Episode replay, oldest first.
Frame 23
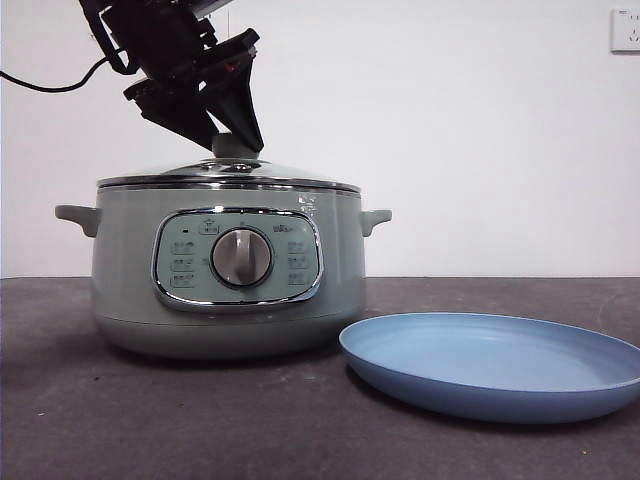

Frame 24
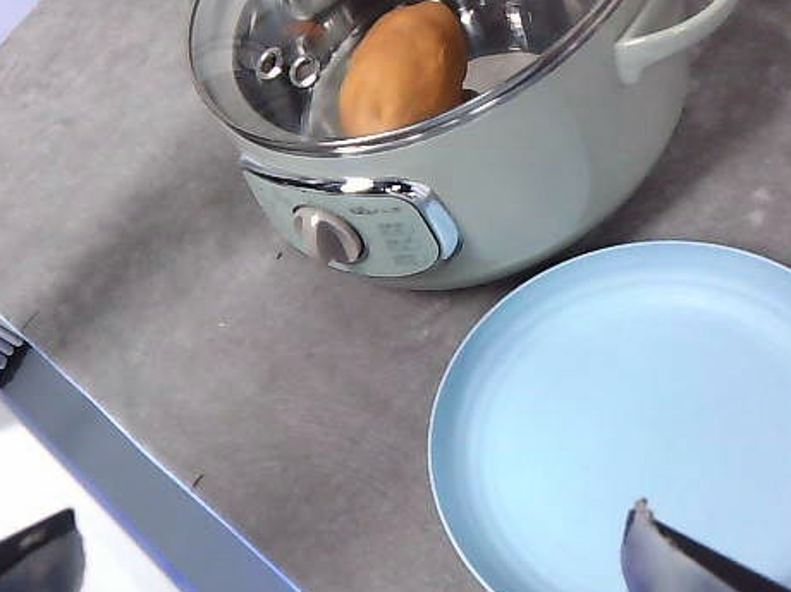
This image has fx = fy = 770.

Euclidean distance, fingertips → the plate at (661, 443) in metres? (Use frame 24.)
About 0.271 m.
